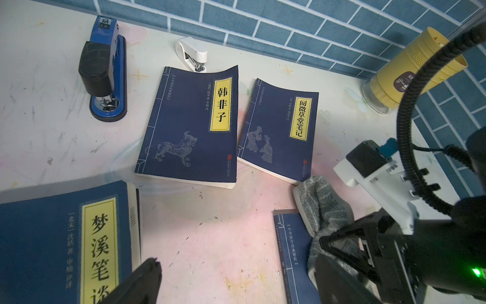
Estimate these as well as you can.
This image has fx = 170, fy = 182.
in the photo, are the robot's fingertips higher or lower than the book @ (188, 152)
Lower.
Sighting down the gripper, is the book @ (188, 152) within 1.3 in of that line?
No.
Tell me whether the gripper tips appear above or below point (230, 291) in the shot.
Above.
